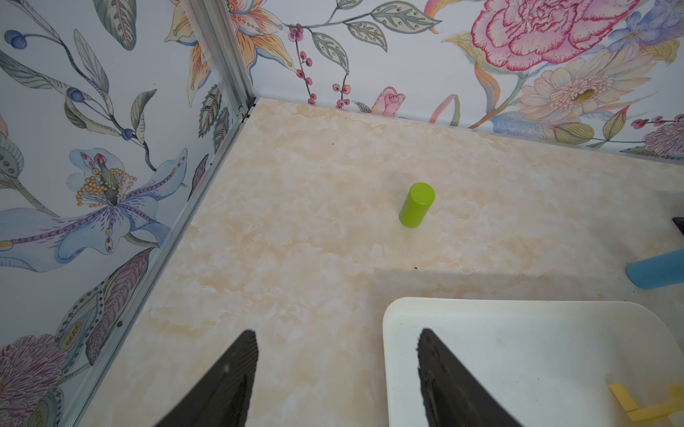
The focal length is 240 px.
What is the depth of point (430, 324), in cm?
26.1
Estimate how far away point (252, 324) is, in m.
0.262
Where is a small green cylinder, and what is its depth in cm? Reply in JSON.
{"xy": [421, 193], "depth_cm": 27.6}
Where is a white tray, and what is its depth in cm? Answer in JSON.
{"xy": [545, 353], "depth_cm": 24.9}
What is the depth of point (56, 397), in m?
0.253
